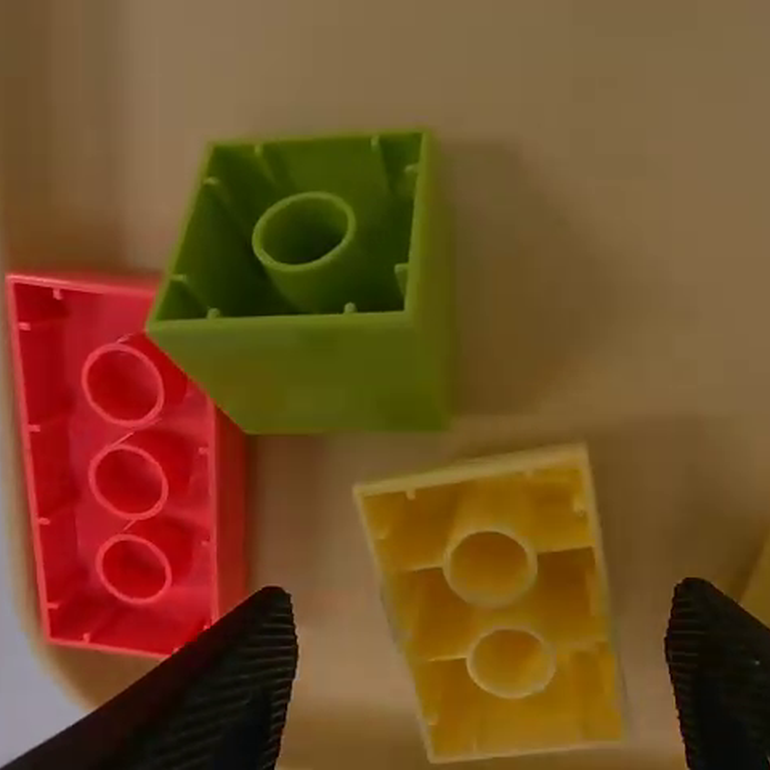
Input: is a 5 centimetres opening between the fingers wide enough for the red block located at (133, 457)? Return a boolean.
Output: true
Input: which way does the red block located at (133, 457) need to move to get to the yellow block located at (486, 546)? left or right?
Output: right
